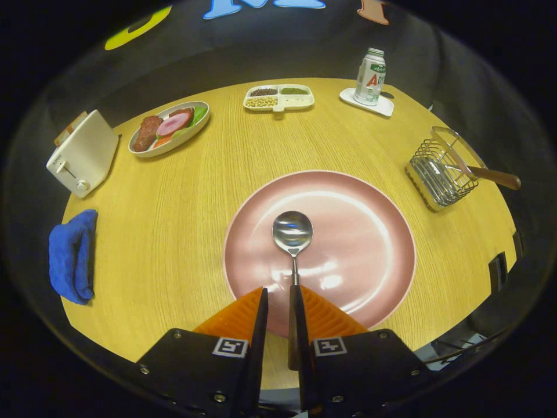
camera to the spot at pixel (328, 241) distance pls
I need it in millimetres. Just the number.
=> 198
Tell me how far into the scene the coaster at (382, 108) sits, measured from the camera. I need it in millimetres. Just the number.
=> 386
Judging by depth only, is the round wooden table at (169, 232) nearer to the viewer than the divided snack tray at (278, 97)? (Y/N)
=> Y
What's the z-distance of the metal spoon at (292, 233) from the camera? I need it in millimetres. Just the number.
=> 189
